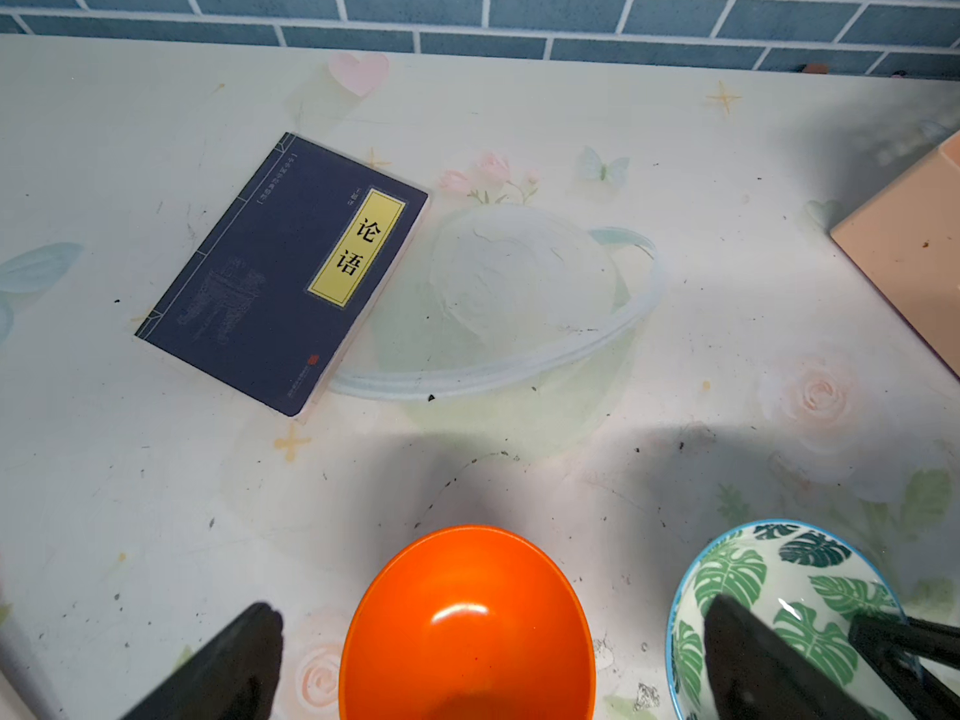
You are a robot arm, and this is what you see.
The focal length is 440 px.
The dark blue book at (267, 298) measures 0.130 metres across.
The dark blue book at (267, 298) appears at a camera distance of 0.304 metres.
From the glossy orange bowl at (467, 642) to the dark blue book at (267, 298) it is 0.242 metres.
